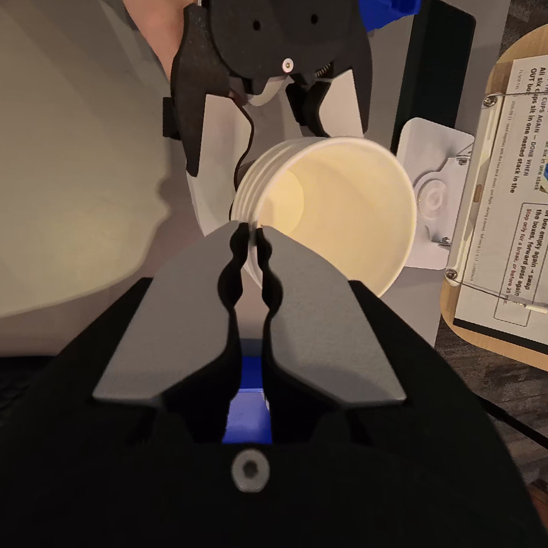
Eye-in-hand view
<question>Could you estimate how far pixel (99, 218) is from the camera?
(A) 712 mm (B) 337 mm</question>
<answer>(B)</answer>
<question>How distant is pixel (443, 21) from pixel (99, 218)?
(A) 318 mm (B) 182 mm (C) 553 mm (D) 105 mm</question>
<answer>(C)</answer>
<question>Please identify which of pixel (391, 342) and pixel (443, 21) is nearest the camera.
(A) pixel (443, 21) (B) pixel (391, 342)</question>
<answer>(B)</answer>
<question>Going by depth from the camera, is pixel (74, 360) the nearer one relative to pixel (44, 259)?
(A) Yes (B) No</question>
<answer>(A)</answer>
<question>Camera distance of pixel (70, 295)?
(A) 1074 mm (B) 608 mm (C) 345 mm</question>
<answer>(C)</answer>
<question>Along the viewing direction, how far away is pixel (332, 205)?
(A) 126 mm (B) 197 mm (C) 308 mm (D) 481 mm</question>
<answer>(B)</answer>
